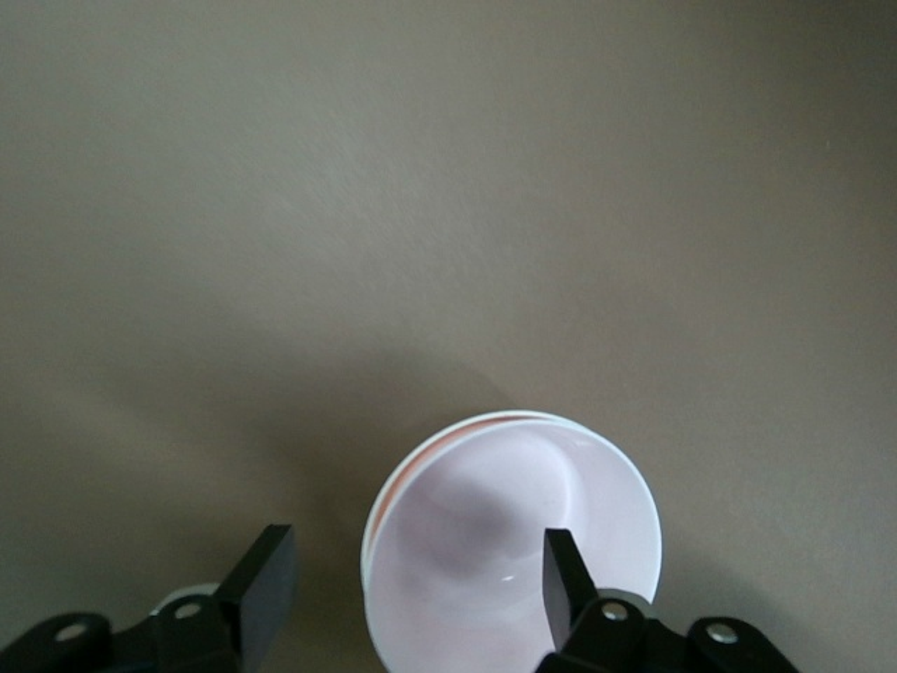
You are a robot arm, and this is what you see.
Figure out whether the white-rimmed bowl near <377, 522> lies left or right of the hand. left
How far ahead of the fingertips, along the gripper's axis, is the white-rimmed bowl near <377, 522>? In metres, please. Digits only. 0.053
